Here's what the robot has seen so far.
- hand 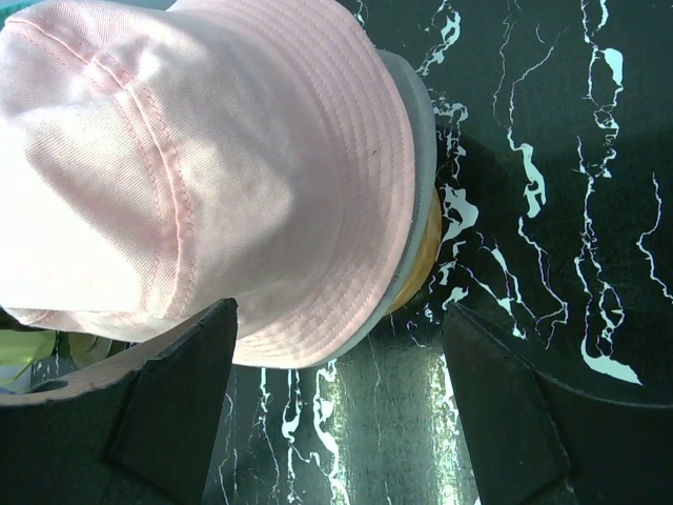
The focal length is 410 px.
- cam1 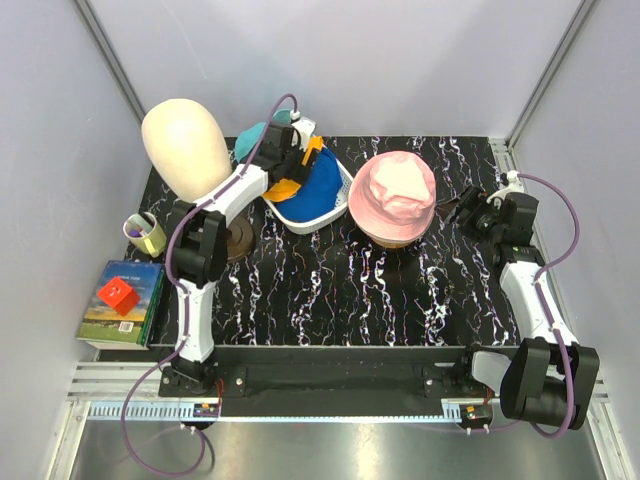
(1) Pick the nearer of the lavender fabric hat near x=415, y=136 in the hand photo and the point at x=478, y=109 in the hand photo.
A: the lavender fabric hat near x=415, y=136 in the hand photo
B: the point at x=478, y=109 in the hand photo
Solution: A: the lavender fabric hat near x=415, y=136 in the hand photo
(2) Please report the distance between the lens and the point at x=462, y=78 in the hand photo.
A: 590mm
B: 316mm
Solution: B: 316mm
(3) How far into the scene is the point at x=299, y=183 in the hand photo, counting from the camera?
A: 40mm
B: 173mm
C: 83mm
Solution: B: 173mm
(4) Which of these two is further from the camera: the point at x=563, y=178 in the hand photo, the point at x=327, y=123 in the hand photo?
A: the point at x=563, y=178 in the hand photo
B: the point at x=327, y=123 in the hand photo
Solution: A: the point at x=563, y=178 in the hand photo
